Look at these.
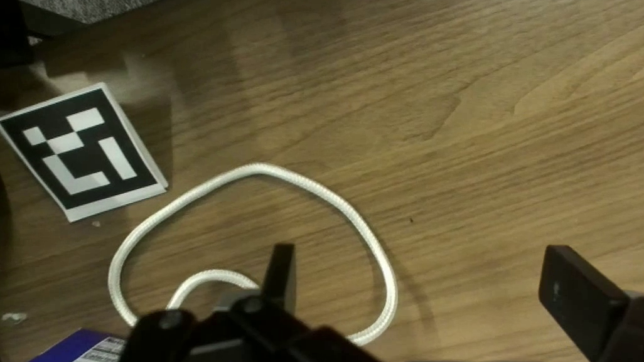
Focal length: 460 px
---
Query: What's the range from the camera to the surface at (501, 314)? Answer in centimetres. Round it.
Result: 27 cm.
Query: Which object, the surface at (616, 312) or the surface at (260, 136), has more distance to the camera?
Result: The surface at (260, 136).
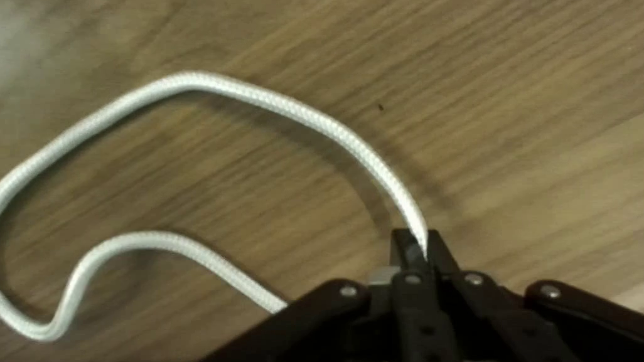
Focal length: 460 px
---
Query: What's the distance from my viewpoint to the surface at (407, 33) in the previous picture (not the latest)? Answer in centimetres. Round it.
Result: 25 cm.
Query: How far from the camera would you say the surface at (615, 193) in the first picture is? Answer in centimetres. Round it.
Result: 25 cm.
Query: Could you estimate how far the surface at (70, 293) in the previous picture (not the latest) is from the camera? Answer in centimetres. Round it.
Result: 30 cm.
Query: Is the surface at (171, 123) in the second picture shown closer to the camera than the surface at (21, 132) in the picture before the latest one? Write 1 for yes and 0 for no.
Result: 1
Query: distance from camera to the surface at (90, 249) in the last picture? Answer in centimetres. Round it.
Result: 19 cm.
